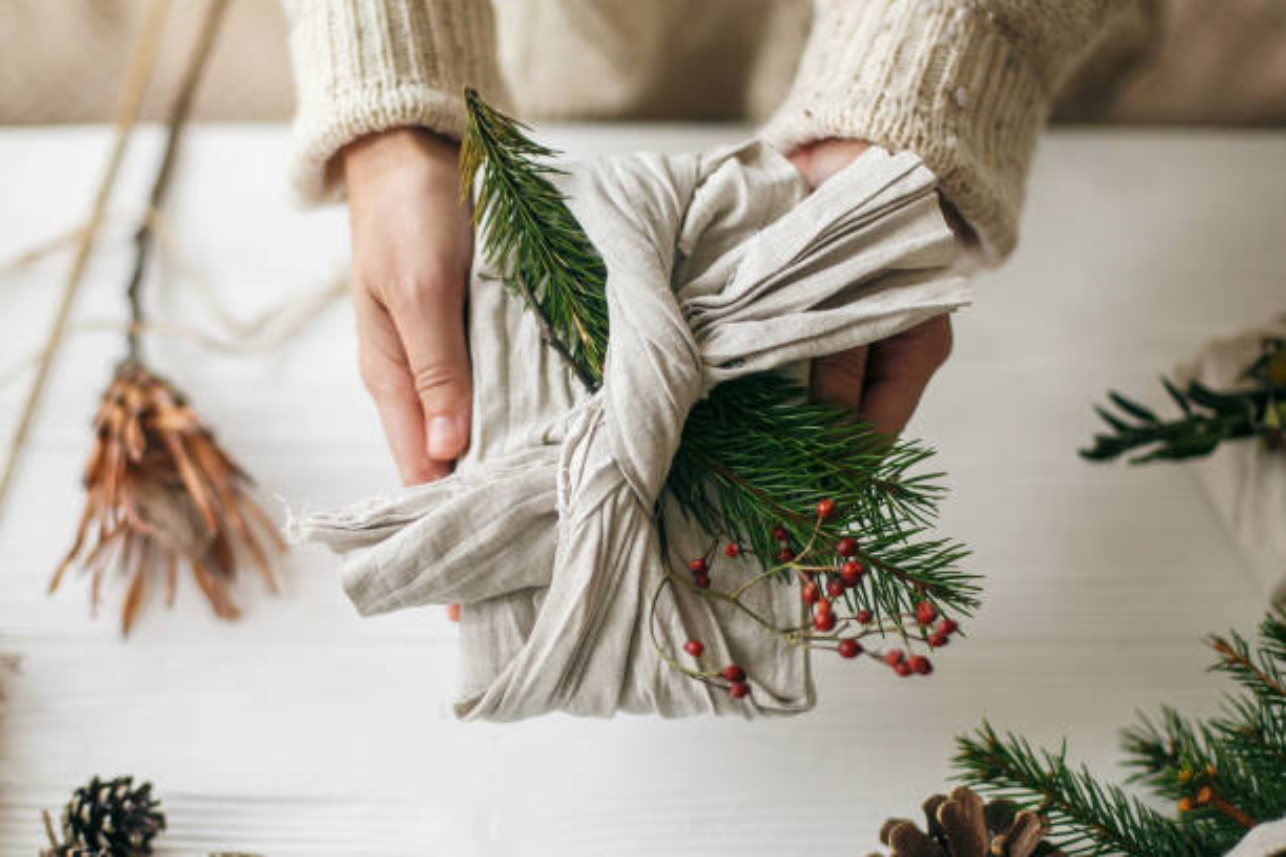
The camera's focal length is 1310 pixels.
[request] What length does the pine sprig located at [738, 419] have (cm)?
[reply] 26.0 centimetres
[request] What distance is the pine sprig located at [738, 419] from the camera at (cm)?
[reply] 51.3 centimetres
